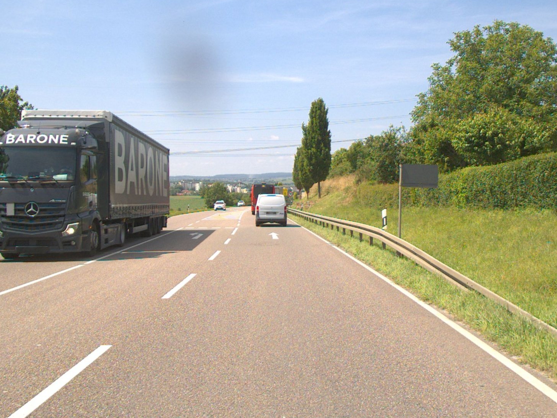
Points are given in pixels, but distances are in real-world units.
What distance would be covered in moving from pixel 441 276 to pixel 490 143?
14281 millimetres

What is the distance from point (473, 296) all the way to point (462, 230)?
381 inches

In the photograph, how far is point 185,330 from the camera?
24.3 feet

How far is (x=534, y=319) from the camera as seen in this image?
668cm

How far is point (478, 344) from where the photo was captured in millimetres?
6545

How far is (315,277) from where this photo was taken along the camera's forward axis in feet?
41.1

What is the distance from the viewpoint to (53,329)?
24.7 feet

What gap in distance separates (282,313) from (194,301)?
1.65 meters

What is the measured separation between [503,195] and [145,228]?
1389 cm

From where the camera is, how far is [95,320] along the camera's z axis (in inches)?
315

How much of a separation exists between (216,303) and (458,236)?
31.6 feet

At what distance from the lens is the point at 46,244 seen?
1680cm

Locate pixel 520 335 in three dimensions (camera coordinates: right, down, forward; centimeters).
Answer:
(253, 126, 640)

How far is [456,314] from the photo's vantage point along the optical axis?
821cm

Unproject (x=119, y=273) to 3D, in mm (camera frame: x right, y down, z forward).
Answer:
(-3317, 1293, 13161)

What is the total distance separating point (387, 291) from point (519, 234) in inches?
202

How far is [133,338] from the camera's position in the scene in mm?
7031

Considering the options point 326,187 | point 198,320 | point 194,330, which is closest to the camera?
point 194,330

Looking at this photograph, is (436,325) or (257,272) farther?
(257,272)

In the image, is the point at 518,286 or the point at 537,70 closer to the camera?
the point at 518,286

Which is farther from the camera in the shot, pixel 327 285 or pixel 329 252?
pixel 329 252

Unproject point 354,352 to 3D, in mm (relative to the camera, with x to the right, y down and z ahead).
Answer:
(768, 1387, 6271)

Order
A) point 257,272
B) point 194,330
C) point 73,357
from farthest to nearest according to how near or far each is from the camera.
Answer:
1. point 257,272
2. point 194,330
3. point 73,357
